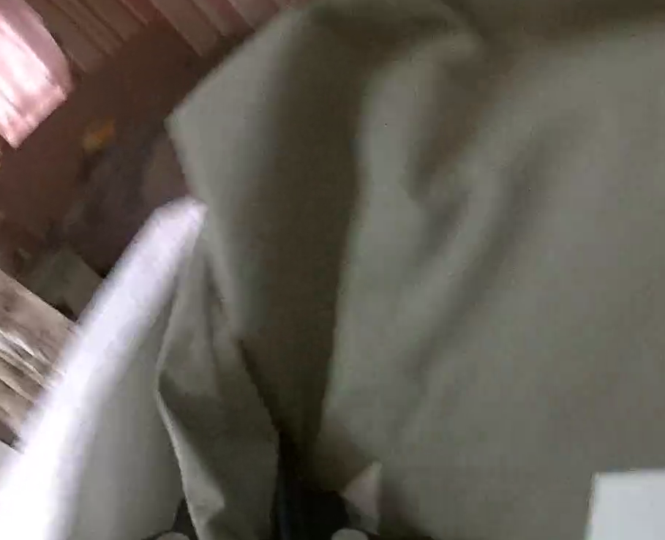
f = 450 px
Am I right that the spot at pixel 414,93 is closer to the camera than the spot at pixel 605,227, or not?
Nope.

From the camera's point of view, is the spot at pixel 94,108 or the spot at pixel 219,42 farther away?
The spot at pixel 219,42 is the more distant one.

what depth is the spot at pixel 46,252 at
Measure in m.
Close to 1.962 m.

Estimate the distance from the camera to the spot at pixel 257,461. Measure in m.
Close to 0.106 m.

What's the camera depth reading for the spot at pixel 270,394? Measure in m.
0.126 m from the camera.

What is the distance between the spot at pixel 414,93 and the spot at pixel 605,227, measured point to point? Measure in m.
About 0.081 m apart.

